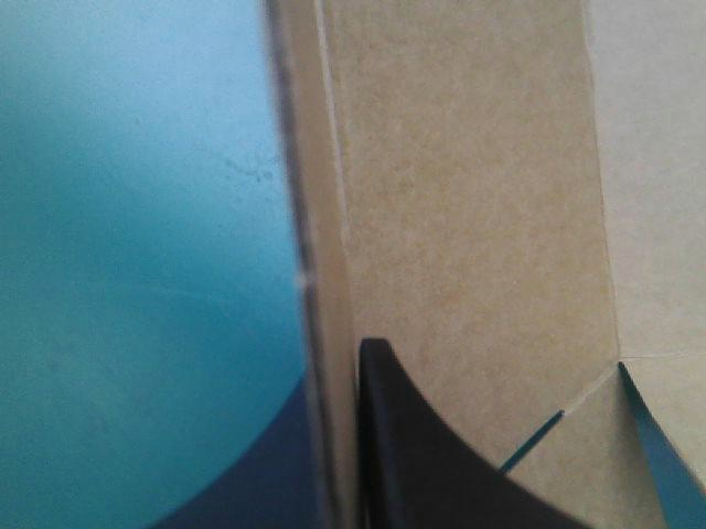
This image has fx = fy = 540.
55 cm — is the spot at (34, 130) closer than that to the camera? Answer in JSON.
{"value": true}
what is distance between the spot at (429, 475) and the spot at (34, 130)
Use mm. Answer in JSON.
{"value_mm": 397}
